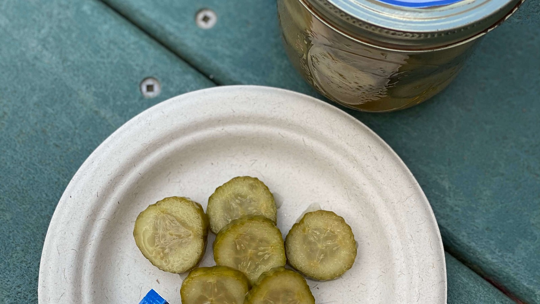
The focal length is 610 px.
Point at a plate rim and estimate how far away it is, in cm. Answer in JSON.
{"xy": [225, 88], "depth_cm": 26.1}
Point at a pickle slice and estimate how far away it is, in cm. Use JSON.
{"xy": [172, 233], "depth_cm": 24.5}
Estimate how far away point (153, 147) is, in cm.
25.7
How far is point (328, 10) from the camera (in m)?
0.201
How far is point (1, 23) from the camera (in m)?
0.289
